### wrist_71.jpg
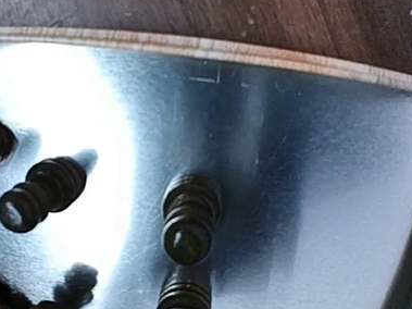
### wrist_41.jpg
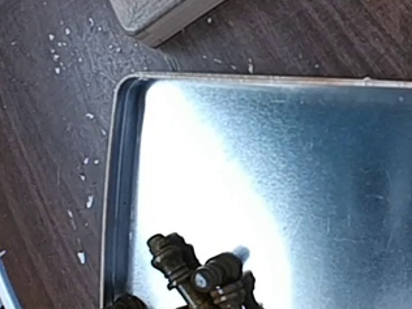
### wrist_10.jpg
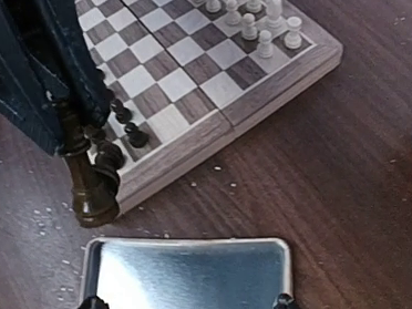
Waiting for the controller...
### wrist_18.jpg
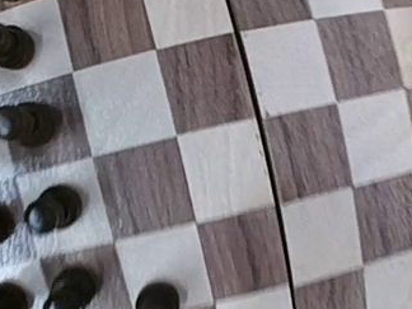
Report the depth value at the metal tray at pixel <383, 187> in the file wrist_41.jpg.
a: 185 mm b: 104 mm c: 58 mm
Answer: a: 185 mm
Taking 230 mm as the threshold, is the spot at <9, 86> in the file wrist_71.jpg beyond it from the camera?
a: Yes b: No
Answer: b: No
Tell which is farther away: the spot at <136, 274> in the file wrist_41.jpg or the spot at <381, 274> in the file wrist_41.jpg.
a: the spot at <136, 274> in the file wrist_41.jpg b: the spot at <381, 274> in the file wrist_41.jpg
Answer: a: the spot at <136, 274> in the file wrist_41.jpg
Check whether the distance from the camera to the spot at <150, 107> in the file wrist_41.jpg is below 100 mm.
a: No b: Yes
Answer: a: No
